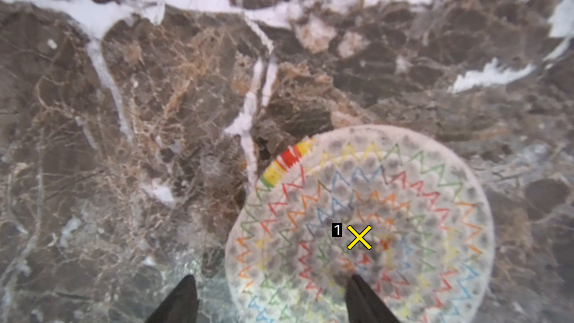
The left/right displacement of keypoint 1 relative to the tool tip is 1.4 inches right.
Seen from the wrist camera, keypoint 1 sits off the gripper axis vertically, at 0.8 inches up.
